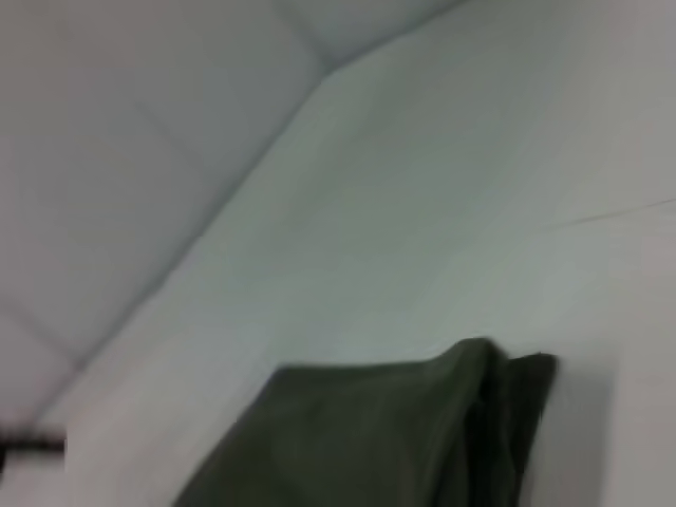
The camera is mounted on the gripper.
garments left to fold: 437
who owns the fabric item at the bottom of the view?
Can't tell who owns it from a photo.
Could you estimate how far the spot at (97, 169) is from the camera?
997 mm.
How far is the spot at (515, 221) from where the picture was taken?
538 mm.
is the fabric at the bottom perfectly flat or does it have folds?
it has folds
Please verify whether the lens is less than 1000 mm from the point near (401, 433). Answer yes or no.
Yes.
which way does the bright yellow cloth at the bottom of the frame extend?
The cloth at the bottom isn't bright yellow, it's dark green, and it runs off the bottom edge.
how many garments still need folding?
437 garments
